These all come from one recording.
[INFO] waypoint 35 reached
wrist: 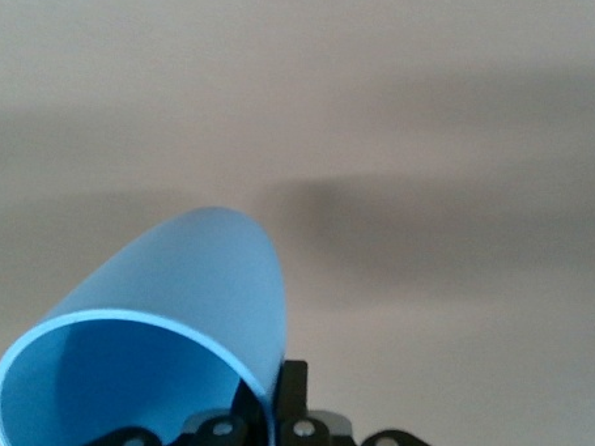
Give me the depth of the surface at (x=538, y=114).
0.284m.

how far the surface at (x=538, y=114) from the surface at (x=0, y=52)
0.312m.

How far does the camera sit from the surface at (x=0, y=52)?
0.292m.

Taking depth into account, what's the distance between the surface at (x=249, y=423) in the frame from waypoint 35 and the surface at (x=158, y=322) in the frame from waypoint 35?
0.034m.

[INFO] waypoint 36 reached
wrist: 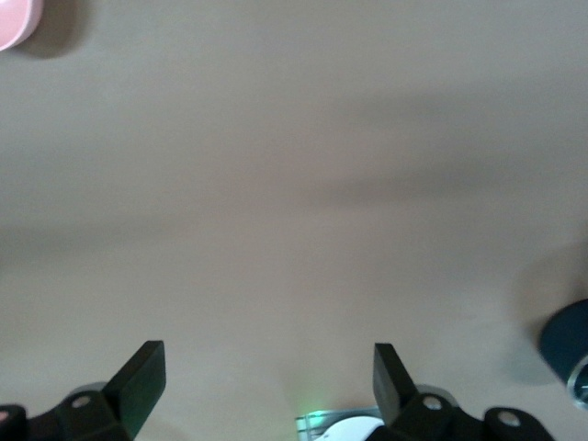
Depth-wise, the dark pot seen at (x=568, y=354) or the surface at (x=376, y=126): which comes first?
The surface at (x=376, y=126).

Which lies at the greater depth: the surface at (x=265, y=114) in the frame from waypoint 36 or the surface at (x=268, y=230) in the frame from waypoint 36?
The surface at (x=268, y=230) in the frame from waypoint 36.

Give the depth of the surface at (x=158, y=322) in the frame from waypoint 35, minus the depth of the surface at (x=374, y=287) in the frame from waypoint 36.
-0.429m.

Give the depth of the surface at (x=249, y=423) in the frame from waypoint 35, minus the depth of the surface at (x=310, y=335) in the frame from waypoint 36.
-0.460m.

